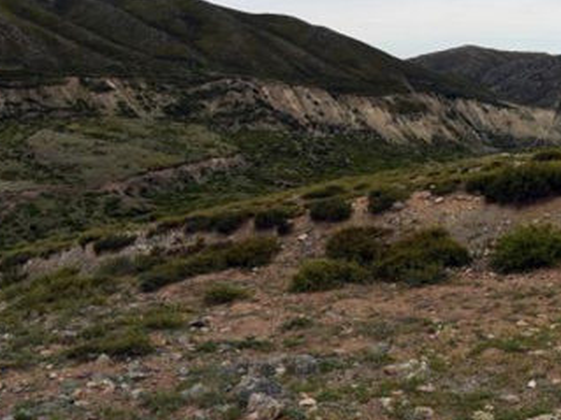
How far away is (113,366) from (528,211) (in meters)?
11.7

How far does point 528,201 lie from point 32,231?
46.9 m

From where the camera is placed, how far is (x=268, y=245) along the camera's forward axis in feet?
70.5

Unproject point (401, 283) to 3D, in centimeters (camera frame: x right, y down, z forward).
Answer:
(298, 180, 1755)

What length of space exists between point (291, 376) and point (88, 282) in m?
10.9

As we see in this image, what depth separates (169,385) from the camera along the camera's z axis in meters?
12.6

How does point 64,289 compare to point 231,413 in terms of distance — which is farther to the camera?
point 64,289

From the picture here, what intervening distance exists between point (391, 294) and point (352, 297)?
0.90 metres

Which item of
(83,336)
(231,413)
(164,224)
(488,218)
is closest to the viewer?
(231,413)

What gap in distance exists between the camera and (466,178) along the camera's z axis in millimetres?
22790

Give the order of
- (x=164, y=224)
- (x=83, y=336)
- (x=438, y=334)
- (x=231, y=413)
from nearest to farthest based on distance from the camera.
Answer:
(x=231, y=413) < (x=438, y=334) < (x=83, y=336) < (x=164, y=224)

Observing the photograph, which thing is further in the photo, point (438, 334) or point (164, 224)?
point (164, 224)

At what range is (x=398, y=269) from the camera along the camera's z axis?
1805 cm

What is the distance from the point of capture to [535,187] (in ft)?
66.2

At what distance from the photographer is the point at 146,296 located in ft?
64.7

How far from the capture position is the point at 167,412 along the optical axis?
11.5 m

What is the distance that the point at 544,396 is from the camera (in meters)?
9.94

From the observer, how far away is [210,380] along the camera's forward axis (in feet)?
41.2

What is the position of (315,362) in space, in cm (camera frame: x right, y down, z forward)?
(65, 260, 1260)

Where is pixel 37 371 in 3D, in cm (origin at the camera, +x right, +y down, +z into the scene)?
(-433, 296, 1457)

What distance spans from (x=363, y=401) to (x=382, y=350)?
2.23m

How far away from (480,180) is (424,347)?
10439 millimetres

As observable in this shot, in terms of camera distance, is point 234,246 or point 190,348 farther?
point 234,246
